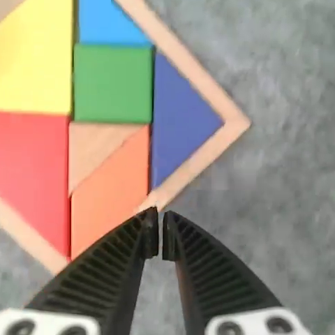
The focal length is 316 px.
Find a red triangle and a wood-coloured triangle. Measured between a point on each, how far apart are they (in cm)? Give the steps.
Red triangle: pixel (10, 163), depth ≈ 14.6 cm
Wood-coloured triangle: pixel (95, 143), depth ≈ 14.9 cm
Difference in the image plane ≈ 3.9 cm
Depth difference = 14.9 - 14.6 = 0.3 cm
Distance = √(difference in the image plane² + depth difference²) = √(3.9² + 0.3²) = 3.9 cm
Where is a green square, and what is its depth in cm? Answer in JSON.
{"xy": [112, 81], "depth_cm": 14.8}
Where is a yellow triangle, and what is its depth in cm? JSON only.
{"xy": [20, 65], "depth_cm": 14.8}
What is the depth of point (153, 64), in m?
0.15
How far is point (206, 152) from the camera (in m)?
0.16
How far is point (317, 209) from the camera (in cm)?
17.5
